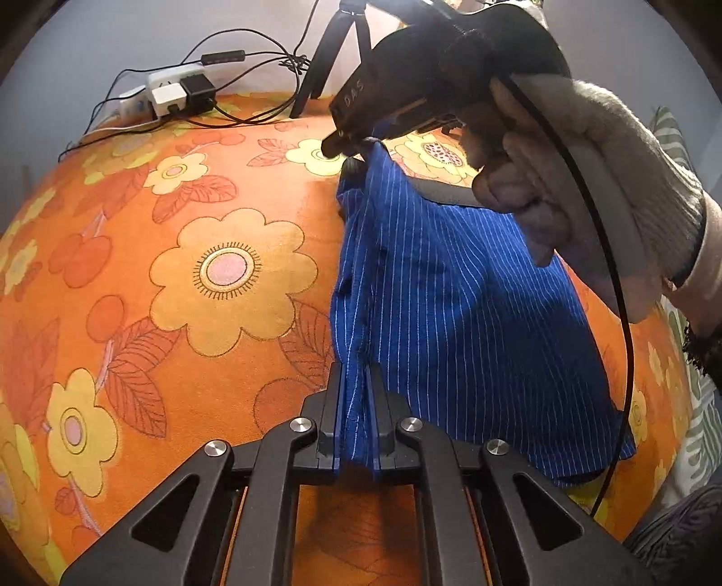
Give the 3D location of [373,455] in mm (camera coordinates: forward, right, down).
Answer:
(69, 5, 44)

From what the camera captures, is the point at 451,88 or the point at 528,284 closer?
the point at 451,88

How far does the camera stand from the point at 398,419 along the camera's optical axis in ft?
0.265

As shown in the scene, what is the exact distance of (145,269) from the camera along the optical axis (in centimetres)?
13.9

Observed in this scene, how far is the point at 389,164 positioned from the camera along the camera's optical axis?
18.3 cm

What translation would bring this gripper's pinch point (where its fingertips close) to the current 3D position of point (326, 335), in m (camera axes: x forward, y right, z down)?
(0.011, -0.015, -0.016)

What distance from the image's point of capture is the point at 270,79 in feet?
1.088

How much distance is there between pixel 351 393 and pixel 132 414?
11.1 centimetres

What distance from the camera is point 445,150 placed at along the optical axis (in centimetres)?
31.3

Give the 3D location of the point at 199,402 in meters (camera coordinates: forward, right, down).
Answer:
(0.108, -0.073, 0.048)

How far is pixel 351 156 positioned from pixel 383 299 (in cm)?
13.9

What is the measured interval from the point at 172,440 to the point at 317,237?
0.481 ft

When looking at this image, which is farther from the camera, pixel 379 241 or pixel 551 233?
pixel 379 241

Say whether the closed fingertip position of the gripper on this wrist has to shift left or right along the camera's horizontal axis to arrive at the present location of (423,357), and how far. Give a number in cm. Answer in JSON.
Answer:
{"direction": "right", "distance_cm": 3.3}

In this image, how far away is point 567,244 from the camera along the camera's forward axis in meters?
0.103

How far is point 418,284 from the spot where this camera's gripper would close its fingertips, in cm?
5.8

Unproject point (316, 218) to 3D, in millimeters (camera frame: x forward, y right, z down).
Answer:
(187, -28, -56)

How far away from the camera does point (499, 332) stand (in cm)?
14.8

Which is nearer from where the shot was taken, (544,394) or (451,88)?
(451,88)

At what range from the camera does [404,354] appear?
131 mm

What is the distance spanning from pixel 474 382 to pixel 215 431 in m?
0.129

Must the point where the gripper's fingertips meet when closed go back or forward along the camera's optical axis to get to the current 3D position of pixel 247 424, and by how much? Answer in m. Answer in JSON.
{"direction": "back", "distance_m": 0.022}

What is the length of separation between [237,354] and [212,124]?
0.990 feet

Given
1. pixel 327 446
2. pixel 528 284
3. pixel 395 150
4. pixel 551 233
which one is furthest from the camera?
pixel 395 150

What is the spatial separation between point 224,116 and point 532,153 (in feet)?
1.166

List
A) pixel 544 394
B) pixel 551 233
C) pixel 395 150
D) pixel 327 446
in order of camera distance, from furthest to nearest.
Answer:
pixel 395 150 → pixel 544 394 → pixel 551 233 → pixel 327 446

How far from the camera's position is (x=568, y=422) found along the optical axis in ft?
0.389
